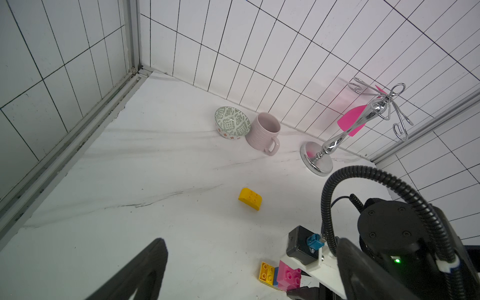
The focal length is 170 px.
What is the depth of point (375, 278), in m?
0.067
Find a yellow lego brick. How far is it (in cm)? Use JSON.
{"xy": [249, 197], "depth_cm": 44.2}
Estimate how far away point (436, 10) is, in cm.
46.2
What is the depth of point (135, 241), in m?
0.309
